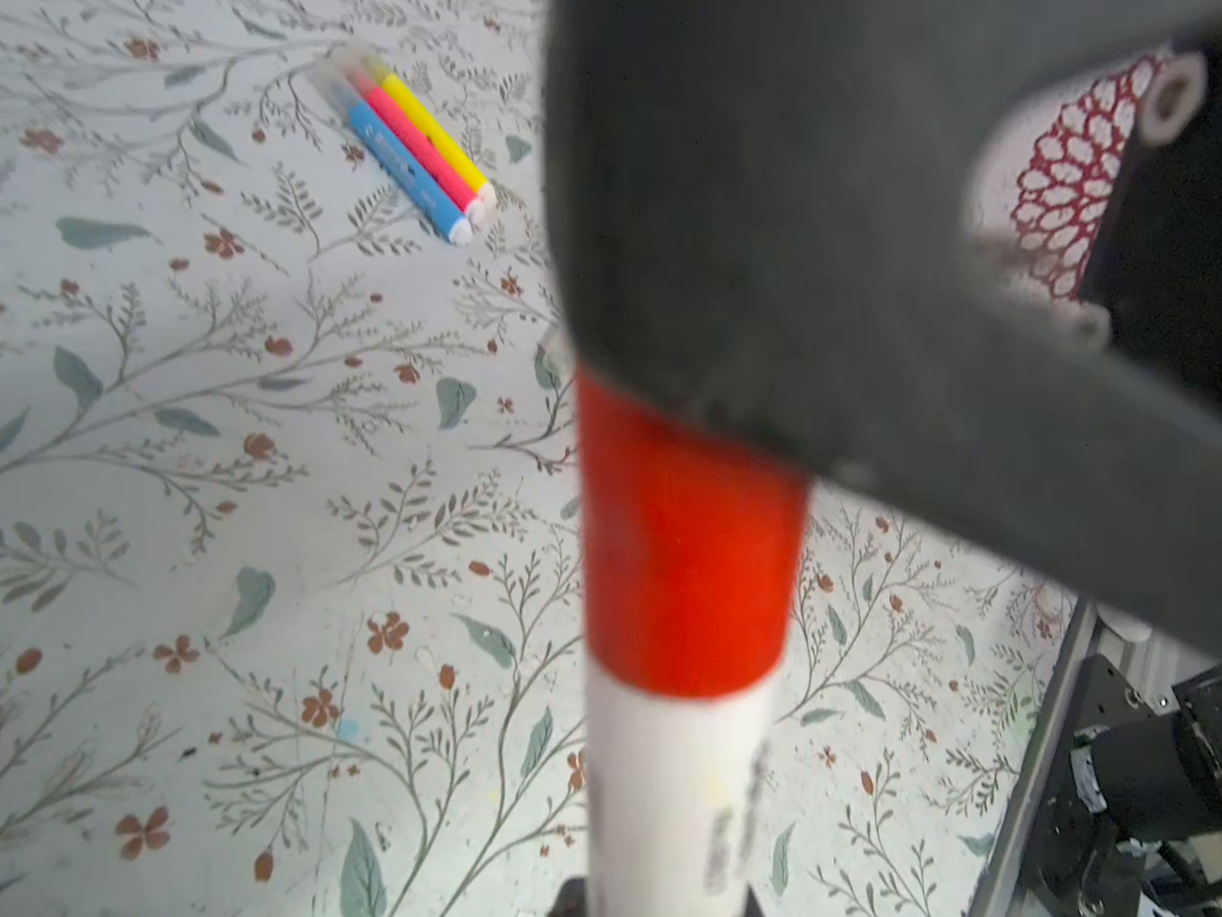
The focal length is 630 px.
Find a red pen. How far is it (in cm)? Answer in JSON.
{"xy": [346, 60], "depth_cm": 38.7}
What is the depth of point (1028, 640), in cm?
45.2
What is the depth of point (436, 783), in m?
0.24
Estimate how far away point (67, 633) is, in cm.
21.3
